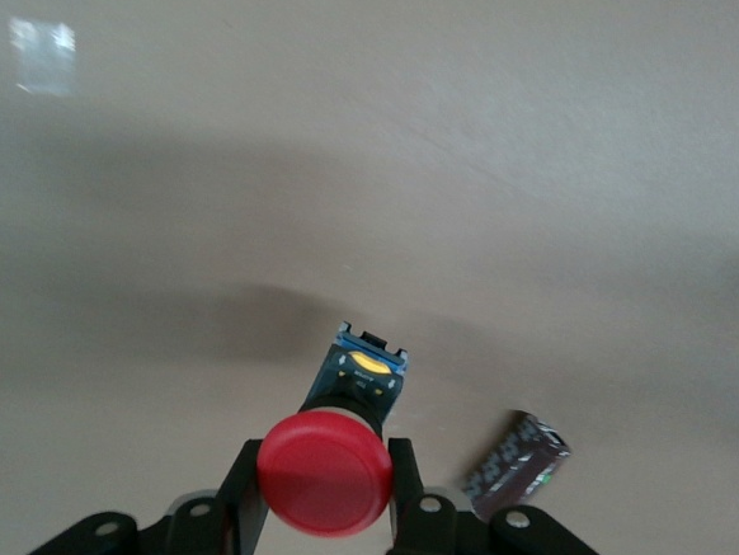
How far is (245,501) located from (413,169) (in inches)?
6.86

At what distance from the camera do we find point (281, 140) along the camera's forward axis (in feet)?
0.791

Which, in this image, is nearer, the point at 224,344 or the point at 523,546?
the point at 523,546

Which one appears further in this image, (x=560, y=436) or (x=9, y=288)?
(x=560, y=436)

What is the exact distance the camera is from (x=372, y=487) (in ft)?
0.431

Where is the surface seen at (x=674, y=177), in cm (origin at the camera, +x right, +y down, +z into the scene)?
(15.9, -5.2, 25.8)

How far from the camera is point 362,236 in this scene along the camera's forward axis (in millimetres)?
257

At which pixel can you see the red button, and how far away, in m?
(326, 470), 0.132 m

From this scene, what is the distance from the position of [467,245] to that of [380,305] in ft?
0.185

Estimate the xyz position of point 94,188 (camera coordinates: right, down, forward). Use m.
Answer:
(-0.137, -0.044, 0.242)

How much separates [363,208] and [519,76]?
0.326 feet

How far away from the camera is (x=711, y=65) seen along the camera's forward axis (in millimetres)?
244

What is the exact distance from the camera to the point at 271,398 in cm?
27.8

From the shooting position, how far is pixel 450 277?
26.5cm

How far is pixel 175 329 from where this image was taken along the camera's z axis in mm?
263

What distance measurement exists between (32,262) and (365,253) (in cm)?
17.3

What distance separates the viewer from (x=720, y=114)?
25.1 cm
